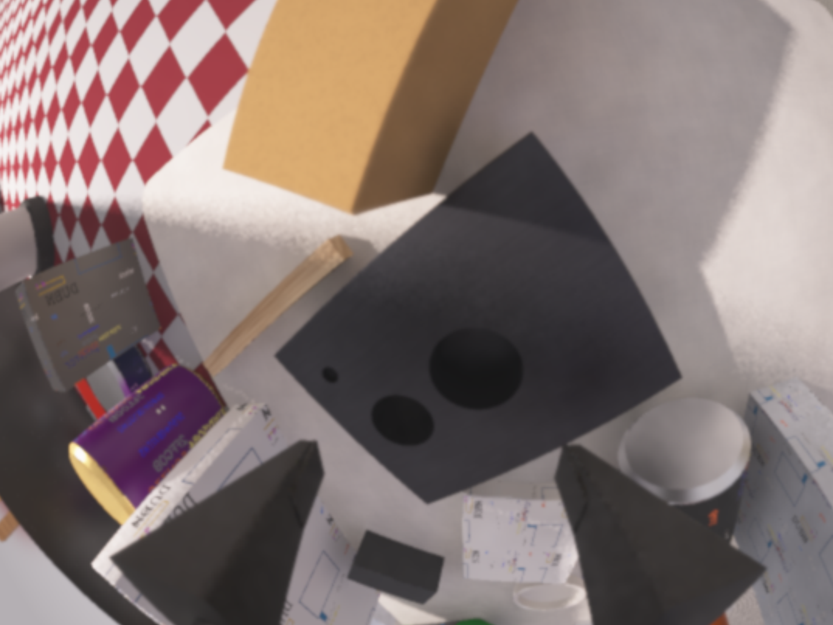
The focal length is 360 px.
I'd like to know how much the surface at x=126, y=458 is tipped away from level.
90°
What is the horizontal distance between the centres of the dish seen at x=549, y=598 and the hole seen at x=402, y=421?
0.243 m
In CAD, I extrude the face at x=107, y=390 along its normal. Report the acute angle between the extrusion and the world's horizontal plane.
90°
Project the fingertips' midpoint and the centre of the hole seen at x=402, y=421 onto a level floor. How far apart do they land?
0.023 m
